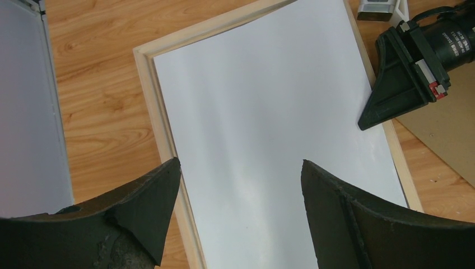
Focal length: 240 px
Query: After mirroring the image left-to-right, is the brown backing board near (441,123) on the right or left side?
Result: left
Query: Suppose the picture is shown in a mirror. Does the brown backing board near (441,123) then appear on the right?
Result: no
